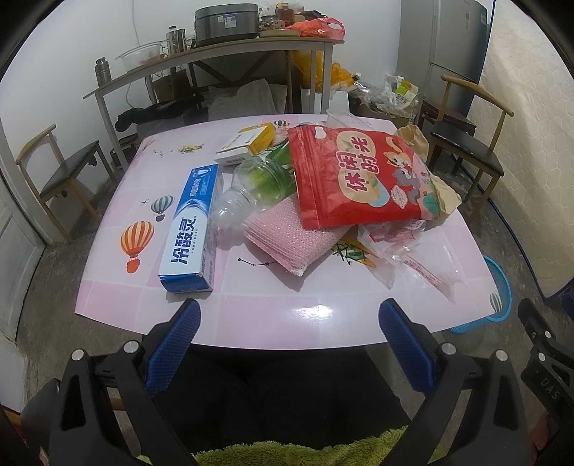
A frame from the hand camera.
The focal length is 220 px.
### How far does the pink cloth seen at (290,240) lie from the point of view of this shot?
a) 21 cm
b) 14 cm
a) 21 cm

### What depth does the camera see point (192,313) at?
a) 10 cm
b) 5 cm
a) 10 cm

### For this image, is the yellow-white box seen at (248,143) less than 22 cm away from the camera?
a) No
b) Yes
a) No

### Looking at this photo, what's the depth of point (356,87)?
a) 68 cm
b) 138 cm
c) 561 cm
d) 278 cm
b) 138 cm

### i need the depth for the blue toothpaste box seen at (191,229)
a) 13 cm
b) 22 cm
b) 22 cm

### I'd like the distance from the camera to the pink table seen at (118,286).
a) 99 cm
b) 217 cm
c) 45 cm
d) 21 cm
d) 21 cm

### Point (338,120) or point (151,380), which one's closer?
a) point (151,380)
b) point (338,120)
a) point (151,380)

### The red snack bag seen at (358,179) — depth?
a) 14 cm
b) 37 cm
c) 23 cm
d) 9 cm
c) 23 cm

